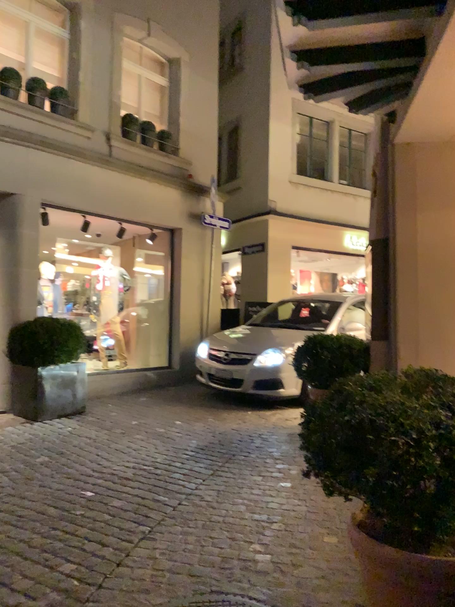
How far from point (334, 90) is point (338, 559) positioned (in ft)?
10.6

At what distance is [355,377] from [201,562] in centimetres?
132

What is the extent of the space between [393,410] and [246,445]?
9.96 feet

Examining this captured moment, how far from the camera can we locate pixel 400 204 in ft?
15.4

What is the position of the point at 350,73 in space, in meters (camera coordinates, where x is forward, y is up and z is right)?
(3.55, 1.58, 0.88)

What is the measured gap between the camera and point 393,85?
11.9 ft

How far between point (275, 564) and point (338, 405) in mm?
1005

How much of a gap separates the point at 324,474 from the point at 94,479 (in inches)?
91.1

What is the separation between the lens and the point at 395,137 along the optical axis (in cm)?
453

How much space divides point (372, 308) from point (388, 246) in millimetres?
593

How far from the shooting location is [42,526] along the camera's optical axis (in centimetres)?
290

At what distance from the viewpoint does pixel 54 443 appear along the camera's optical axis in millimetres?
4582

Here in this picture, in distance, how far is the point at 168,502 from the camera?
3.27 m

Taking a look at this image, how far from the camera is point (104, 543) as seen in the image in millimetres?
2715

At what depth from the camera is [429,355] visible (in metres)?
4.52

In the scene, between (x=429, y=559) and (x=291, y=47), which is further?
(x=291, y=47)

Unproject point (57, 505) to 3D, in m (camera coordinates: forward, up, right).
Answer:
(3.20, -1.33, -1.08)

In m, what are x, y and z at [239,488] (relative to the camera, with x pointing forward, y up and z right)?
(3.52, -1.34, 0.09)

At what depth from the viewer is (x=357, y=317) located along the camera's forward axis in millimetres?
4926
